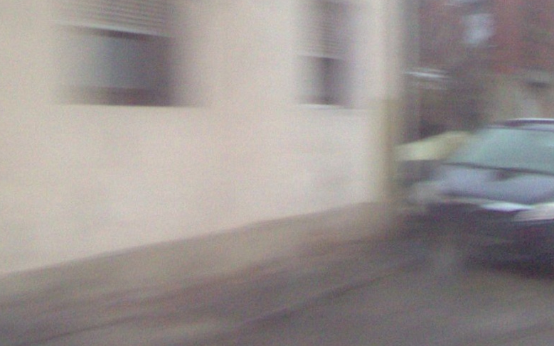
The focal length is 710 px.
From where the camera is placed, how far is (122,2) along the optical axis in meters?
5.47

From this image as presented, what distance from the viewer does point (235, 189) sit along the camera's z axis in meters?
6.25

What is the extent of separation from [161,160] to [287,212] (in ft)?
6.03

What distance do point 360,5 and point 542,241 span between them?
3.21m

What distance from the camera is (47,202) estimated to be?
4.58 m

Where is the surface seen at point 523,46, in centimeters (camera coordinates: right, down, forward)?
(442, -220, 1280)

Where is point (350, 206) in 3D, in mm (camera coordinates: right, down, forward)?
(786, 347, 7758)

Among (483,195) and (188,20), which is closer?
(188,20)

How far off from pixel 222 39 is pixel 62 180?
6.77ft

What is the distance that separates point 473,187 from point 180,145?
3170 mm

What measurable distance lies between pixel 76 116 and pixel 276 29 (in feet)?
8.34

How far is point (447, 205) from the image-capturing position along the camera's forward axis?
7.32 metres

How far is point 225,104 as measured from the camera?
612 cm

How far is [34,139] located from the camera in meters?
4.52

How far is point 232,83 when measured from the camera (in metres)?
6.19

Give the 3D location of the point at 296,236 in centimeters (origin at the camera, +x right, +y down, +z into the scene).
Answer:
(18, 59, 691)

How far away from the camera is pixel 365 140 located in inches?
324

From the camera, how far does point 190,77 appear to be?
580 cm

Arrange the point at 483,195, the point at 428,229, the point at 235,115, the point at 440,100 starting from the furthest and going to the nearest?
the point at 440,100 > the point at 428,229 > the point at 483,195 > the point at 235,115

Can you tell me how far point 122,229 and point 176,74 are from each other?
1410 mm

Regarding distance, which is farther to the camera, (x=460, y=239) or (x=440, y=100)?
(x=440, y=100)

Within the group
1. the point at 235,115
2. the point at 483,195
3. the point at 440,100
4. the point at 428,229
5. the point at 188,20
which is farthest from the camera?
the point at 440,100

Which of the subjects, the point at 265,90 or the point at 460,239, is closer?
the point at 265,90
